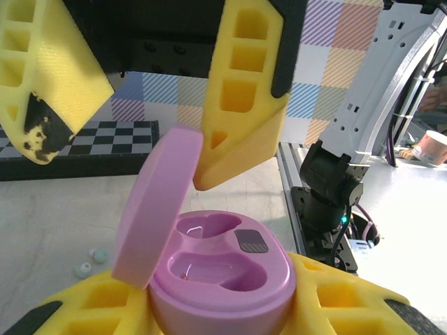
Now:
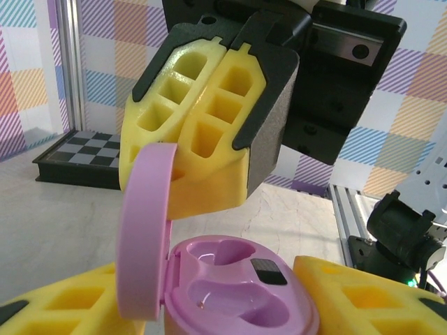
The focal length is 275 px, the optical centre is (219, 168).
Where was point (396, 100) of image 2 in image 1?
[324, 53]
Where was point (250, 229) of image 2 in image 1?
[199, 196]
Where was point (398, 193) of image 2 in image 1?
[321, 142]
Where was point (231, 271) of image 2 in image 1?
moved
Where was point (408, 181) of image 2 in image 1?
[328, 129]
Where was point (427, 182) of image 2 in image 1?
[342, 128]
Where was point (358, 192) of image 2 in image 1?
[300, 146]
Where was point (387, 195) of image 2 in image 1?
[312, 144]
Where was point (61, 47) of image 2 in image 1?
out of view
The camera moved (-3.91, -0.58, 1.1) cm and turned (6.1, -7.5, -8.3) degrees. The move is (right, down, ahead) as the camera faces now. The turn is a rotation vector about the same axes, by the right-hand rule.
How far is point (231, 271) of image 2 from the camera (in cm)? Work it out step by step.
Match in image 1: it moved, so can't triangulate
Estimated depth ~ 7.7 cm
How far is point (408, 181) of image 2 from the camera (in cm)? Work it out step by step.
Match in image 1: (328, 129)
Lens distortion: small
Without the rotation = (328, 129) rotated by (-6.1, 7.5, 8.3) degrees = (374, 177)
Disparity in x = 374 - 408 = -34 px
Pixels from centre = 374 - 219 = 155 px
Depth = (focal length * move right - pixels from centre * move ahead) / disparity = (275 * (-3.91) - 155 * 1.1) / (-34) = (-1075.25 - 170.5) / (-34) = -1245.75 / (-34) = 36.6 cm
